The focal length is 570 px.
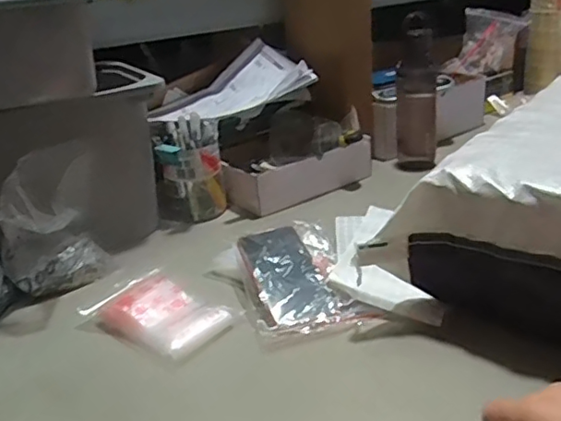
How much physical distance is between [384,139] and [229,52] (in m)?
0.385

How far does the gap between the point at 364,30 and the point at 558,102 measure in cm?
36.5

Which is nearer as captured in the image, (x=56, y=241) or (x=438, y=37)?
(x=56, y=241)

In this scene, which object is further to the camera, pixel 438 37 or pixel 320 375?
pixel 438 37

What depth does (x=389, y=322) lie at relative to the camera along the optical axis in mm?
588

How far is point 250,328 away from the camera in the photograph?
1.969 ft

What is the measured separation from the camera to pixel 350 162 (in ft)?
3.090

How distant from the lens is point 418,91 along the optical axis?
3.102ft

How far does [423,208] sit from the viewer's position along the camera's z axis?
546 millimetres

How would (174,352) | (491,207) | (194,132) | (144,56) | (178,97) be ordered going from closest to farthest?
(491,207) → (174,352) → (194,132) → (178,97) → (144,56)

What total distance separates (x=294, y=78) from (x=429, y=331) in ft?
1.628

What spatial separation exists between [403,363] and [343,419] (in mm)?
89

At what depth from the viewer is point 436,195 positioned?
1.761 feet

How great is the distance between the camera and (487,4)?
123.9 cm

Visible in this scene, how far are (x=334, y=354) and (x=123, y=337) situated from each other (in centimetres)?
22.6

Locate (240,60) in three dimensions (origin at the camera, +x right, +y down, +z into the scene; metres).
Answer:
(-0.073, -0.274, 1.044)

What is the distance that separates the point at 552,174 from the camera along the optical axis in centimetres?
50.0

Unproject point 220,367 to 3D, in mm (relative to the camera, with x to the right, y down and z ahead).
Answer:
(-59, 153, 556)

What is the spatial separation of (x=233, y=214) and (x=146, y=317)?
0.308 metres

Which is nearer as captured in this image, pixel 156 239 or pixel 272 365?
pixel 272 365

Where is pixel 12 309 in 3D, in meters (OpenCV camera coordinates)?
(-0.318, 0.118, 0.678)

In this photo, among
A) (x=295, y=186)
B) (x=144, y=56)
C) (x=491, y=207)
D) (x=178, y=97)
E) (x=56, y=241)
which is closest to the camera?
(x=491, y=207)

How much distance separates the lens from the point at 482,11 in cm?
123.4
